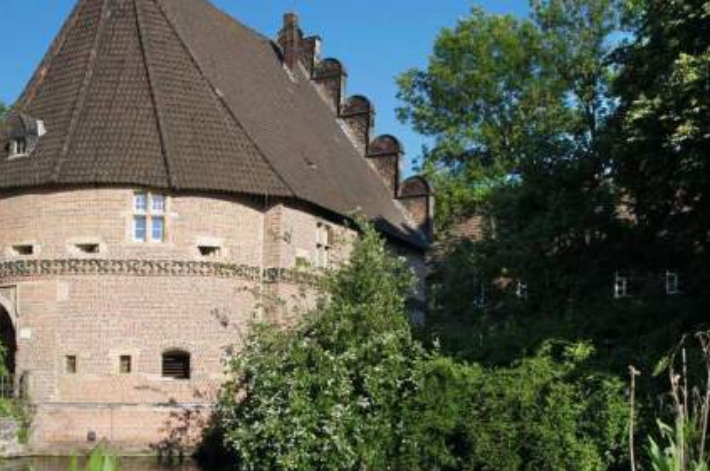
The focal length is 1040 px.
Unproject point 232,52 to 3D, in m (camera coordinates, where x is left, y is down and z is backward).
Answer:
(3.83, -5.72, -32.35)

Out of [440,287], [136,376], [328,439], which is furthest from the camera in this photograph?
[440,287]

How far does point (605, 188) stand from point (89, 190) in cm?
1229

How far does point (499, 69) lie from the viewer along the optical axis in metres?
36.6

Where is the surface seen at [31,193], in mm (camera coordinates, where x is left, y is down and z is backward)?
(8112, -1051, -25724)

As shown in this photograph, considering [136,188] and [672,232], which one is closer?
[672,232]

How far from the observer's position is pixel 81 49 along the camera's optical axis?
2822cm

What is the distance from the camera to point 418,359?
21438mm

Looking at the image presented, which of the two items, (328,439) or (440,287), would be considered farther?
(440,287)

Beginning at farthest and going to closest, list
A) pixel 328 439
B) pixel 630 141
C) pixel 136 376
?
pixel 136 376 > pixel 328 439 > pixel 630 141

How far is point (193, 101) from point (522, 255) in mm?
9856

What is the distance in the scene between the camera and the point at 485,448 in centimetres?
2031

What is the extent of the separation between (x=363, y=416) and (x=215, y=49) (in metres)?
14.4

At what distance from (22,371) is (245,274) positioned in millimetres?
5946

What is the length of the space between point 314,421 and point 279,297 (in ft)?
17.8

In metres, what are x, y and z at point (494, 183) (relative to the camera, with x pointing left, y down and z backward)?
(-4.82, -1.80, -36.11)

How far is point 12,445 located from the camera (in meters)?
23.9

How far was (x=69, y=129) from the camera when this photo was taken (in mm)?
26129

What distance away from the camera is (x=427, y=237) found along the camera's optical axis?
36480 millimetres

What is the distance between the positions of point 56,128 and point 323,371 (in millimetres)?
10572

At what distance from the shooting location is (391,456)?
69.5ft

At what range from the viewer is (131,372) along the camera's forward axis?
2460 cm

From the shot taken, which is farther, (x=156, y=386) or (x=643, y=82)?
(x=156, y=386)
